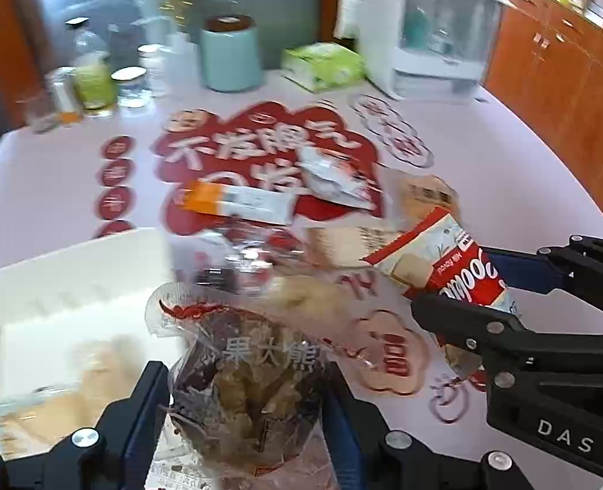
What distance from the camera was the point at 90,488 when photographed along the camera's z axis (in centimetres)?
5.1

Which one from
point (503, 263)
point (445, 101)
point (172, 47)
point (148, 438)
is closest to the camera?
point (148, 438)

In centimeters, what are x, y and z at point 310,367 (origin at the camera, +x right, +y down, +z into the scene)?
(0.3, 3.3, 9.5)

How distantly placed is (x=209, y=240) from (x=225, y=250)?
23 mm

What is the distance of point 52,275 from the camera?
0.905 feet

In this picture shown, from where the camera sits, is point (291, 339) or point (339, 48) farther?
point (339, 48)

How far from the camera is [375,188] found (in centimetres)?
41.9

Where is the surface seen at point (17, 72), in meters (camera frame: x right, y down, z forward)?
(-0.528, -0.367, 0.476)

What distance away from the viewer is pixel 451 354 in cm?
15.0

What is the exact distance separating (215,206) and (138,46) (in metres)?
0.438

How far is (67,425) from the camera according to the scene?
220mm

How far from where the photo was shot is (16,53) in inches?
17.63

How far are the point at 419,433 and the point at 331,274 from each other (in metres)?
0.186

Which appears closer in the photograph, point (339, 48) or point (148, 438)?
point (148, 438)

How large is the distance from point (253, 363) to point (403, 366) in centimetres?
26.9

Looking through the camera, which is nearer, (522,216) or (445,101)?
(522,216)

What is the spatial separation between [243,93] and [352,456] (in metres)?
0.654

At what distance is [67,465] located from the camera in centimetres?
5.0

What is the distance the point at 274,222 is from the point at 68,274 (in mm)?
231

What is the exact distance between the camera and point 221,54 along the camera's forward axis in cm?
55.7

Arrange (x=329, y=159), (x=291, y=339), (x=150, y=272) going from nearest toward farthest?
(x=291, y=339), (x=150, y=272), (x=329, y=159)

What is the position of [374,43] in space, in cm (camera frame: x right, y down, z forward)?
(15.4, -38.5, 60.2)

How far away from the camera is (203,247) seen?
1.275 feet
